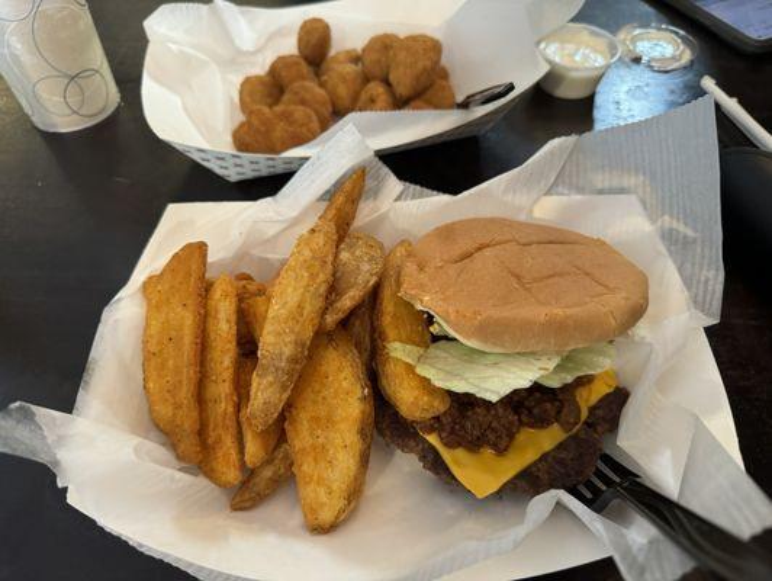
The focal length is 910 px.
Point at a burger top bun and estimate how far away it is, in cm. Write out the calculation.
Location: (523, 285)
Edge pixels: (404, 270), (647, 299)
Span in the image = √((647 - 404)² + (299 - 270)²) = 245 px
Physical span ≈ 10.7 cm
Depth = focal length · physical span / span in the image = 910 · 10.7 / 245 = 39.7 cm
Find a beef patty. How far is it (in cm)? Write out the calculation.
Location: (541, 469)
Edge pixels: (379, 432), (600, 449)
Span in the image = √((600 - 379)² + (449 - 432)²) = 222 px
Physical span ≈ 9.7 cm
Depth = focal length · physical span / span in the image = 910 · 9.7 / 222 = 39.8 cm
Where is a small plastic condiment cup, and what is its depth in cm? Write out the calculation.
Location: (572, 73)
Edge pixels: (552, 93), (601, 29)
Span in the image = √((601 - 552)² + (93 - 29)²) = 81 px
Physical span ≈ 5.7 cm
Depth = focal length · physical span / span in the image = 910 · 5.7 / 81 = 64.0 cm
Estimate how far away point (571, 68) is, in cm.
62.5
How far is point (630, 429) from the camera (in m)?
0.392
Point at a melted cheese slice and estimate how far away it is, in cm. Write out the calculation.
Location: (520, 449)
Edge pixels: (457, 478), (616, 385)
Span in the image = √((616 - 457)² + (478 - 385)²) = 184 px
Physical span ≈ 8.0 cm
Depth = focal length · physical span / span in the image = 910 · 8.0 / 184 = 39.6 cm
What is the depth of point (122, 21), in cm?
76.9
